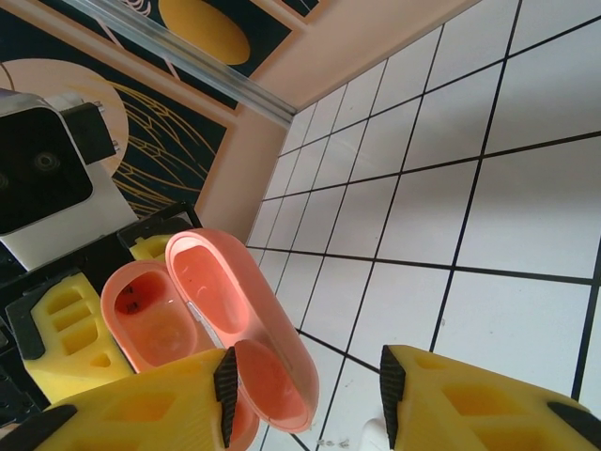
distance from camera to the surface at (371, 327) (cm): 35
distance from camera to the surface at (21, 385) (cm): 15
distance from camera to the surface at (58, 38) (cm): 67
